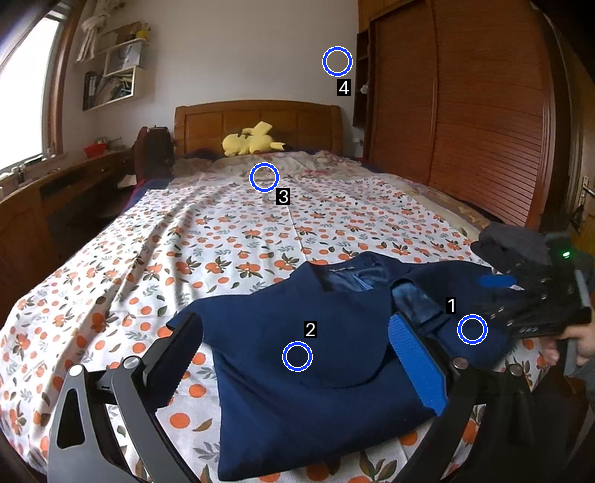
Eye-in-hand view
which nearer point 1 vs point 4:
point 1
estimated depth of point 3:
116.3 centimetres
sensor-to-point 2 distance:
23.0 centimetres
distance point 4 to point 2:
240.3 centimetres
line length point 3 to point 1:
112.8 centimetres
